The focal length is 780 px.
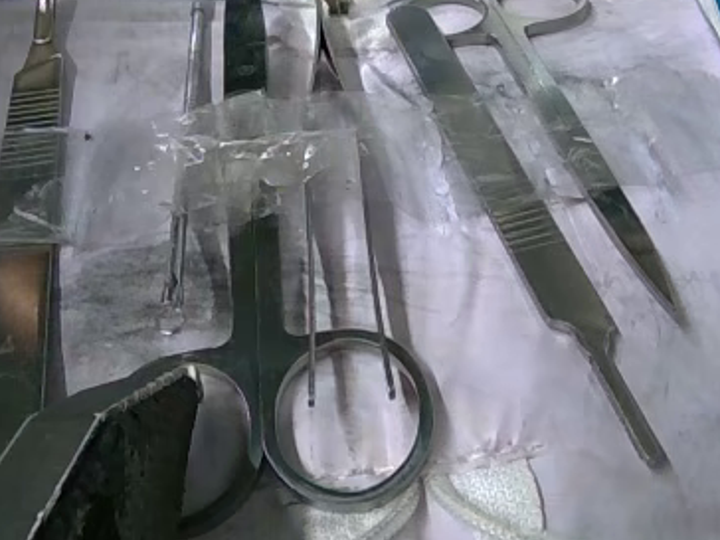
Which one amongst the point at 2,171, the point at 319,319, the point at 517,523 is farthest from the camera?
the point at 2,171

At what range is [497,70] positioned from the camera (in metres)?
0.17

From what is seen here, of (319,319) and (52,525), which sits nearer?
(52,525)

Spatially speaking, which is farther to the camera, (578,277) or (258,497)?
(578,277)

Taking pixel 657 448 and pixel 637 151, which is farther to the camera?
pixel 637 151

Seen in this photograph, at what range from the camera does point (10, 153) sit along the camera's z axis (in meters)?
0.15

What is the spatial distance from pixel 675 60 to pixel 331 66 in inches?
2.99

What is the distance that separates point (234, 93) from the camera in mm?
162

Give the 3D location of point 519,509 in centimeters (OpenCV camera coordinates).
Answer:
(2.0, 3.0, 9.4)

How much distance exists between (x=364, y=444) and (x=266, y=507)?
0.01 metres

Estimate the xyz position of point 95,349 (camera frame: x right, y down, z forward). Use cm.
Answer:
(-3.9, 1.2, 11.5)

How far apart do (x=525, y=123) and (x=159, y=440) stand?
0.337ft

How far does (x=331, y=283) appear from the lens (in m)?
0.12

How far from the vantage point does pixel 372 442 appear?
0.10 meters

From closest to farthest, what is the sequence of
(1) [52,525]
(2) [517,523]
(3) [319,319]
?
(1) [52,525]
(2) [517,523]
(3) [319,319]

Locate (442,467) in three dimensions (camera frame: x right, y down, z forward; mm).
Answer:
(11, 26, 99)

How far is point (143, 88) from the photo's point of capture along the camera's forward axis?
0.17 meters

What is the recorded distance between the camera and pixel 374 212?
135mm

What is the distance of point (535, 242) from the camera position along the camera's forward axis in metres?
0.13

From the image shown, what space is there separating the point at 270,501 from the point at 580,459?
41mm

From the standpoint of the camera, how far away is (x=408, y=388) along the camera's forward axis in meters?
0.11

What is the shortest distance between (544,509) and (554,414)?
0.01m

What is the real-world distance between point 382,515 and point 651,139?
9.6 cm
